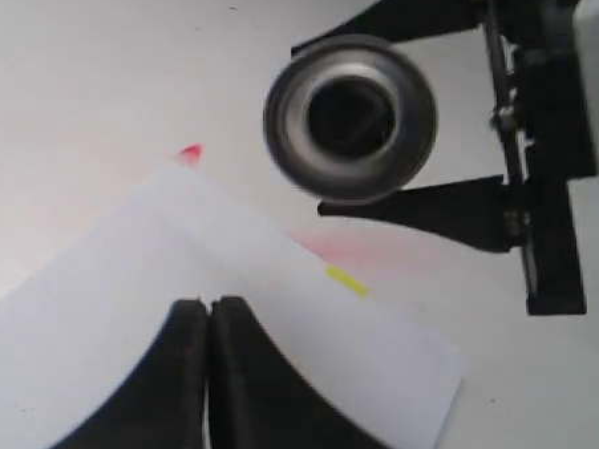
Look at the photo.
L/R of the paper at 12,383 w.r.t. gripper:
Left
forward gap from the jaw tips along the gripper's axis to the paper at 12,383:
16.3 centimeters
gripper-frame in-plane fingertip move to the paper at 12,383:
Left 9.3 centimeters, then down 12.2 centimeters
